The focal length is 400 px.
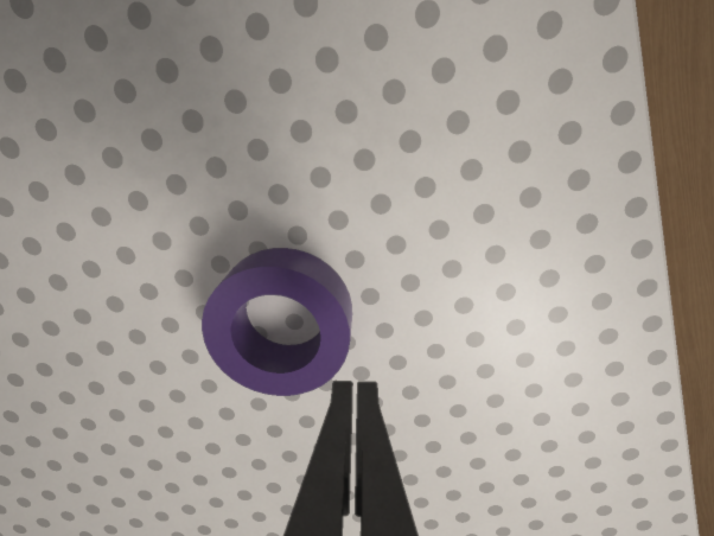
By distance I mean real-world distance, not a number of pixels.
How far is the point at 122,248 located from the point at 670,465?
25.1 cm

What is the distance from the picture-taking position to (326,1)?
11.9 centimetres

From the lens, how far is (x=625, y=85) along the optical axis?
0.12m

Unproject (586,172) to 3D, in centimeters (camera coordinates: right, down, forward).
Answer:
(7.7, -3.2, 13.5)

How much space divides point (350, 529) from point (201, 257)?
0.16m

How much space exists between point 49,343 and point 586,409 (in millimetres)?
230

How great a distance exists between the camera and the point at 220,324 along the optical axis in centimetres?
14.0

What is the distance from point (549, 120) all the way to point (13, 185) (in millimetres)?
187

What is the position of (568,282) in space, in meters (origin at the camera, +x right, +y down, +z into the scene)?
(0.079, 0.006, 0.150)

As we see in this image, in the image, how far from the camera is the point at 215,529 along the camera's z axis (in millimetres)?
209

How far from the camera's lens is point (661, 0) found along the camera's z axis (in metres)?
0.76

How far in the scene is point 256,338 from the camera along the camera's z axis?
0.521ft

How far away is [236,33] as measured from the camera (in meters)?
0.12

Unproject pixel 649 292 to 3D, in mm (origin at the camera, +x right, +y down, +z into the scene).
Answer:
(109, 9, 150)

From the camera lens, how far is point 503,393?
0.17m

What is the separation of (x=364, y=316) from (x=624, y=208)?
0.10 m

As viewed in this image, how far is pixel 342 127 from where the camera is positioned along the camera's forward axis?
0.433 ft

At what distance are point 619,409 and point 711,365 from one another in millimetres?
1218
